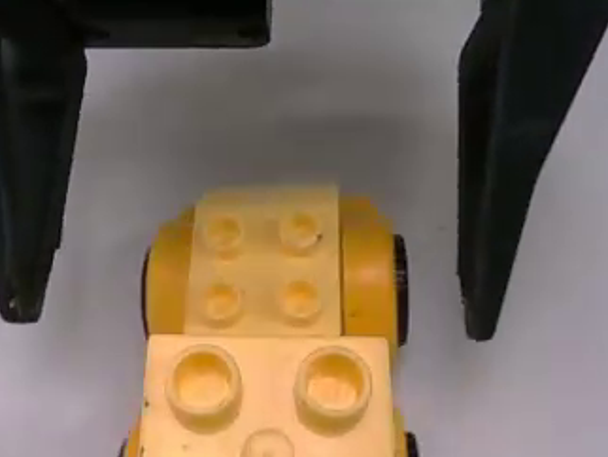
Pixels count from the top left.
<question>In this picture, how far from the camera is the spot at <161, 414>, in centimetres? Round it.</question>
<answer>9</answer>
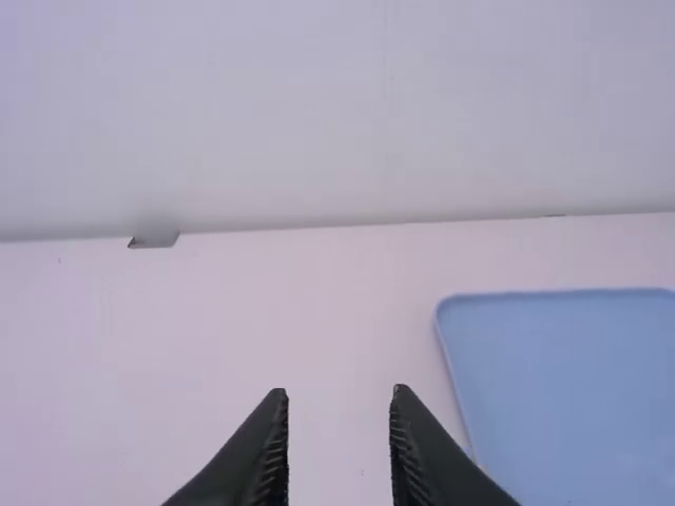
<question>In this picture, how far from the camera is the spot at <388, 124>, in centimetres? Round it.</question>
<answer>52</answer>
